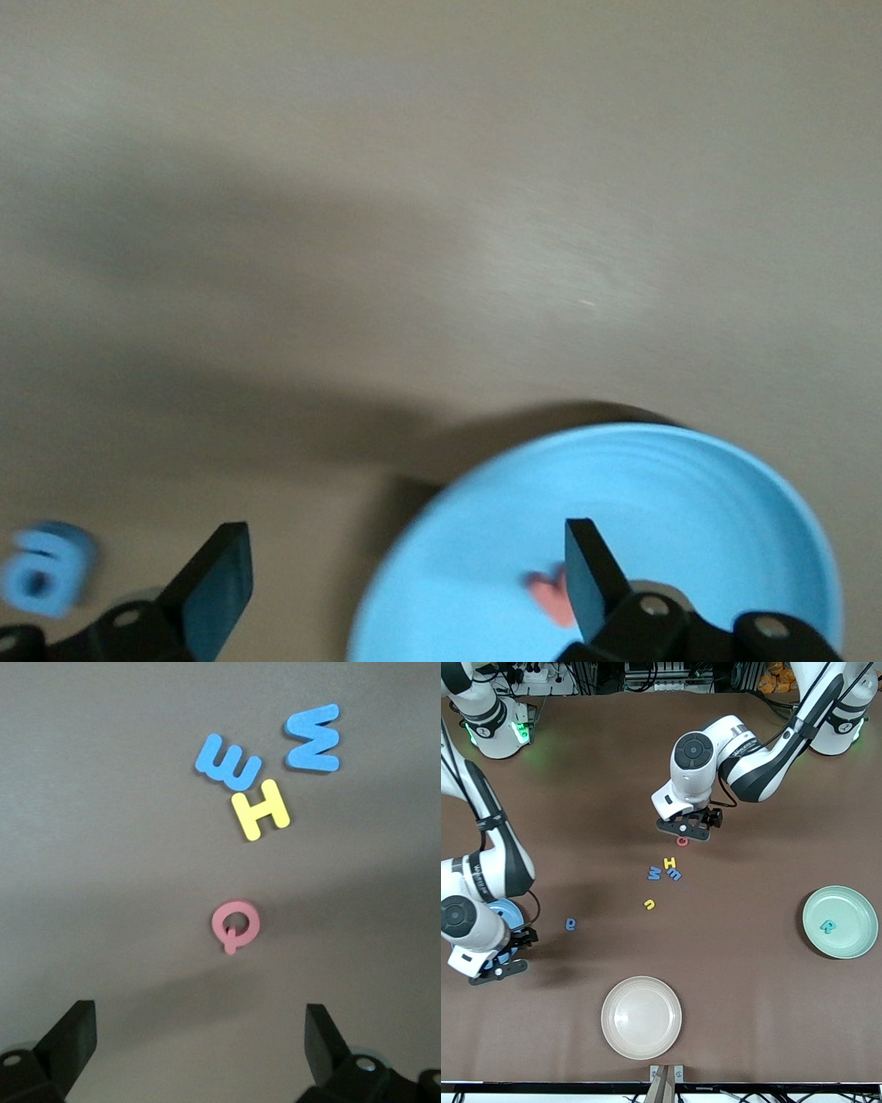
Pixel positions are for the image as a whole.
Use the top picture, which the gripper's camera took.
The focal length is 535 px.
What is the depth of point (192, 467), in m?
0.204
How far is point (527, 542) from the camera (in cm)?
21.6
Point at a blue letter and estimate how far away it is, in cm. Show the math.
Position in the image: (50, 566)
Opposite edges: (27, 611), (65, 524)
Size in pixels = √((65 − 27)² + (611 − 524)²) = 95 px
Physical size ≈ 3.4 cm
Distance from the camera = focal length × physical size ÷ size in pixels = 535 × 3.4 ÷ 95 = 19.1 cm
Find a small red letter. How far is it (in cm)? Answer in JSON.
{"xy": [548, 596], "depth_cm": 21.6}
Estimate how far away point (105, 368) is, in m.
0.195
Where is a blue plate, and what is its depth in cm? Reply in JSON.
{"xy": [662, 495], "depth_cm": 21.8}
